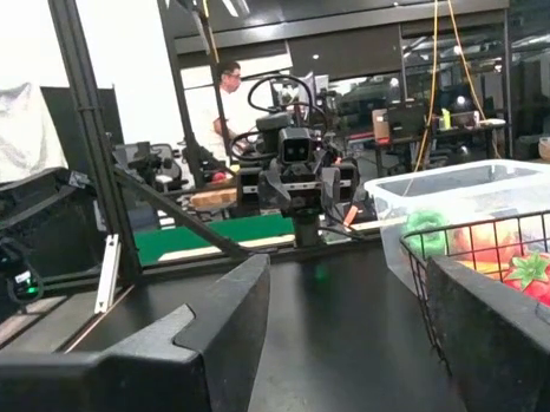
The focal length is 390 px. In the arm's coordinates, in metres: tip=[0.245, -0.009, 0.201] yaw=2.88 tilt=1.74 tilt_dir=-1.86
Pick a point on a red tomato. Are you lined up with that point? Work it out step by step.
Red tomato: pixel (542, 276)
Where the gripper would land, going straight down: below the picture
Error right in the picture ≈ 0.177 m
Error up in the picture ≈ 0.225 m
Picture right, in the arm's axes = (cos(yaw), sin(yaw)) = (cos(2.88), sin(2.88)) = (-0.966, 0.259)
Picture up, in the arm's axes = (-sin(yaw), cos(yaw)) = (-0.259, -0.966)
Move = error right × picture right + error up × picture up = 0.177 × (-0.966, 0.259) + 0.225 × (-0.259, -0.966) = (-0.229, -0.172) m
Target = tip + move = (0.245, -0.009) + (-0.229, -0.172) = (0.016, -0.181) m
Distance to move = √((-0.229)² + (-0.172)²) = 0.286 m
Lined up (within 0.02 m)? 0.286 ≥ 0.02, so no
